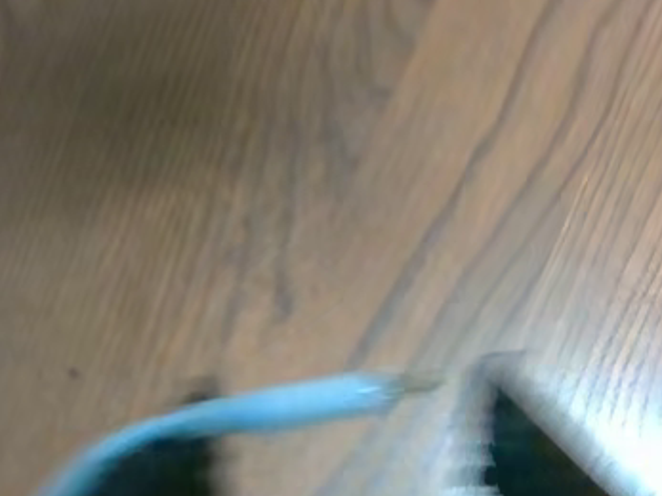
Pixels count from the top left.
[request] what is distance between the surface at (258, 107) and the surface at (306, 369)
[reply] 125 millimeters
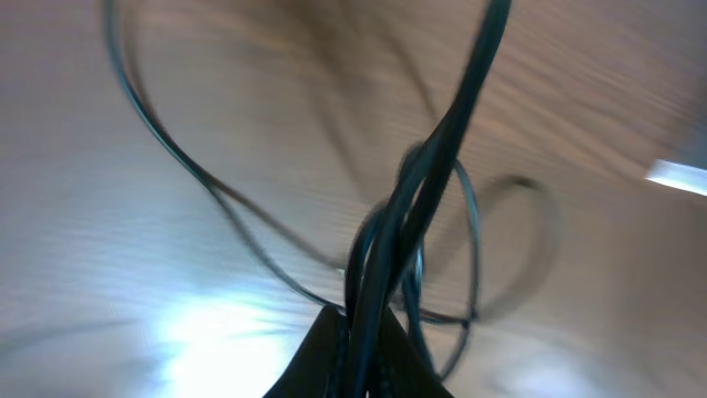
[request] what is distance between the surface at (24, 135) and the surface at (130, 96)
[reply] 57 millimeters
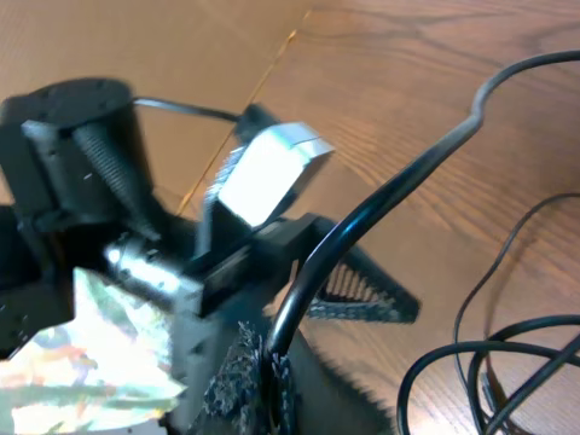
[request] what is distance between the surface at (415, 390) and the surface at (431, 260)
[reply] 151 millimeters
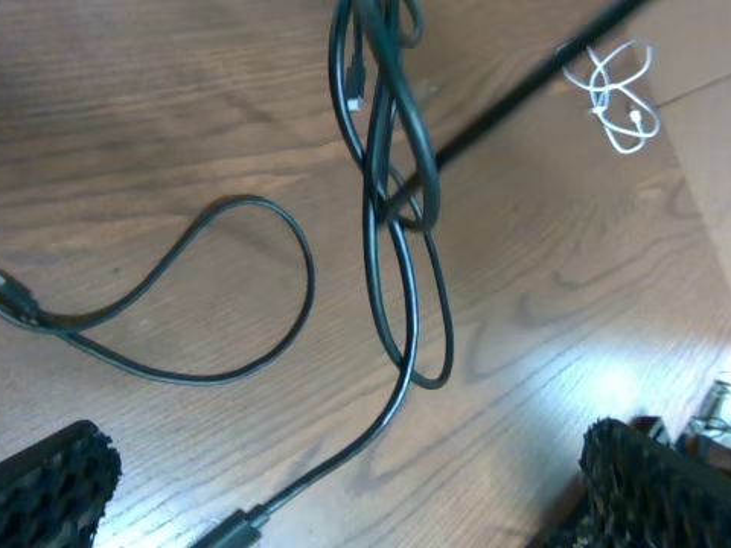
[request] what is distance between the surface at (670, 379) and the surface at (84, 134)
[reply] 697 millimeters
